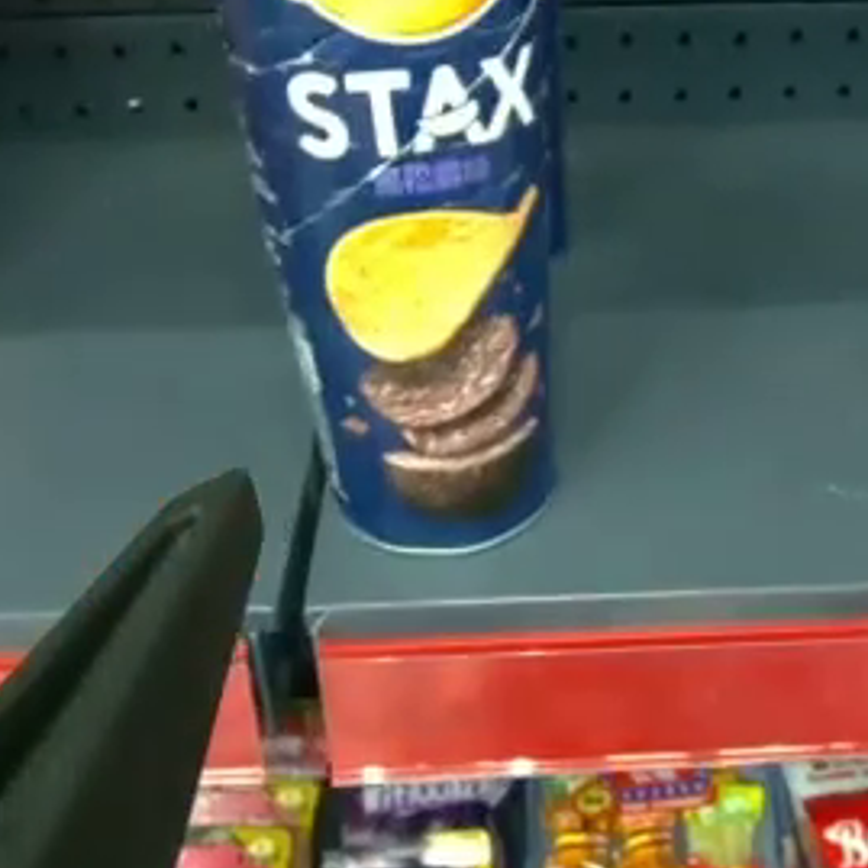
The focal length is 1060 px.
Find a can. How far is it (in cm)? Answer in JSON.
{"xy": [392, 53], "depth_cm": 19.2}
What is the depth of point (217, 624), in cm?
11.4
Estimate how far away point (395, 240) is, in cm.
22.0
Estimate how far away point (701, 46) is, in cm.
44.7
